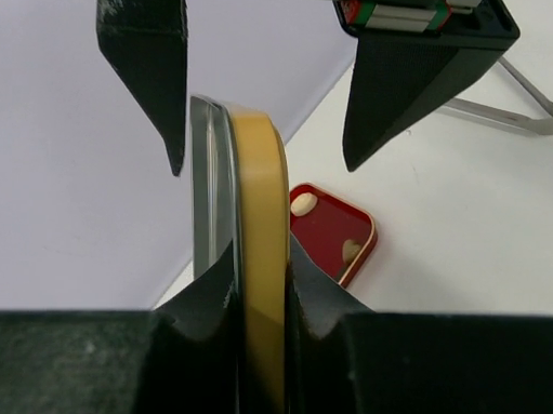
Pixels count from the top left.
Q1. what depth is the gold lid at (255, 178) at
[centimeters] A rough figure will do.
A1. Approx. 9 centimeters

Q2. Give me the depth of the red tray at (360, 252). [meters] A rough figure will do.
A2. Approx. 0.45 meters

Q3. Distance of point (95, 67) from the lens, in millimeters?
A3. Approx. 548 millimeters

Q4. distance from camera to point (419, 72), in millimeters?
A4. Approx. 143 millimeters

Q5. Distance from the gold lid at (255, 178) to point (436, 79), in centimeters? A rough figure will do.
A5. Approx. 9 centimeters

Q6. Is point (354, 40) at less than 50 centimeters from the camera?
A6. No

